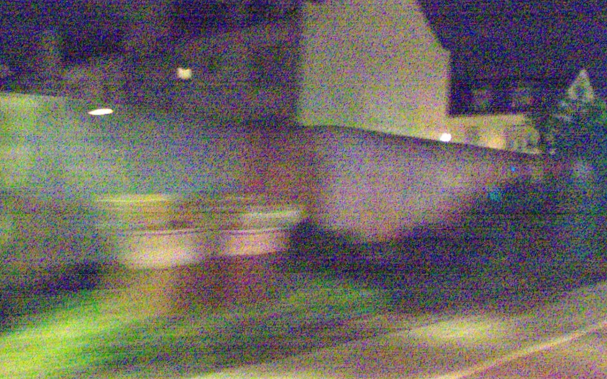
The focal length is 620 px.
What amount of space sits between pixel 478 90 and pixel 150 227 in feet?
136

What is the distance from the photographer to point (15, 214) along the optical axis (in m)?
5.16

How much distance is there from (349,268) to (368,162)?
4.76ft

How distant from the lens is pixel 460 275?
24.6 feet

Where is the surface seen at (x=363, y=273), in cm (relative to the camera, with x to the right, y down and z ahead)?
(64, 87, 674)

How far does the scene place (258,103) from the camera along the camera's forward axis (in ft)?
77.3

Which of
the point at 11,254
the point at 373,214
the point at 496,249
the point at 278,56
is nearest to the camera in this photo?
the point at 11,254

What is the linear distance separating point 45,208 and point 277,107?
58.8ft

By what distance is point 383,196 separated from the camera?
782cm

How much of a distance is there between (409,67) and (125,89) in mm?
13788

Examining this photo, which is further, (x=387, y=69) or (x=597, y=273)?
(x=387, y=69)

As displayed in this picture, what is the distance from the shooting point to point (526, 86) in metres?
41.4

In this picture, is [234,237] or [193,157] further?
[193,157]

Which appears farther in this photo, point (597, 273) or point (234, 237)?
point (597, 273)

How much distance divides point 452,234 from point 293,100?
14394 mm

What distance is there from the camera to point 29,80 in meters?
37.7

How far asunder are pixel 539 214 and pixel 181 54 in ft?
68.1

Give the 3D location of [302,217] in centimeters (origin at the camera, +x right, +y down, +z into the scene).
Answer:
(-2, 31, 722)

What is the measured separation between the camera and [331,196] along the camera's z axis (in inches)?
280

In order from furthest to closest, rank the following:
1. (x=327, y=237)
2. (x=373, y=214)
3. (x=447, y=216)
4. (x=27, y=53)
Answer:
(x=27, y=53) > (x=447, y=216) > (x=373, y=214) > (x=327, y=237)

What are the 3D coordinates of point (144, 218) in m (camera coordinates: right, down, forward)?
(-1.21, 0.21, 4.61)

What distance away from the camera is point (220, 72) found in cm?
2506

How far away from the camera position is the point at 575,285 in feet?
27.8
